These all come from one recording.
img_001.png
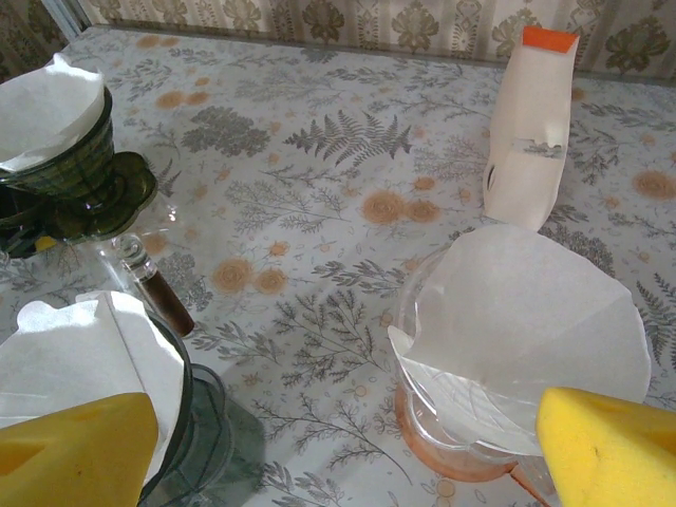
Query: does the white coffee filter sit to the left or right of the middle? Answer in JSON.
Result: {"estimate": "right"}
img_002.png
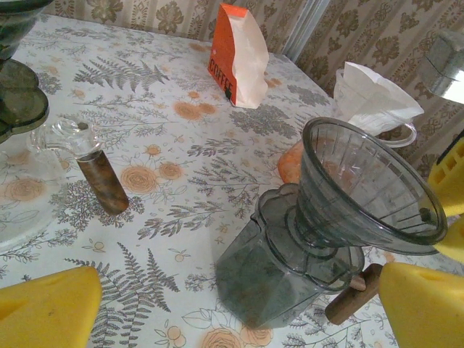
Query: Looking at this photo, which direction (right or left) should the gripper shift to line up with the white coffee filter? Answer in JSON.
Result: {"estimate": "right"}
